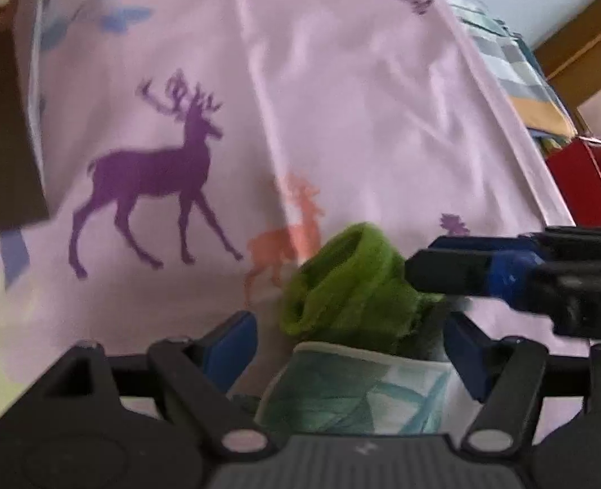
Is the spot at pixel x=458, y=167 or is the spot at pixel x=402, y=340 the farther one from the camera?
the spot at pixel x=458, y=167
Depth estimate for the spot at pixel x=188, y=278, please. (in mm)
approximately 188mm
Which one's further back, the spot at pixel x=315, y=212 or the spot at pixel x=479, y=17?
the spot at pixel x=479, y=17
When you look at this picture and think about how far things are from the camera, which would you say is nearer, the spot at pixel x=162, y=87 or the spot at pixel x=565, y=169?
the spot at pixel x=162, y=87
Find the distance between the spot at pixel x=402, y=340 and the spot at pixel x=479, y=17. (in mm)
approximately 841mm
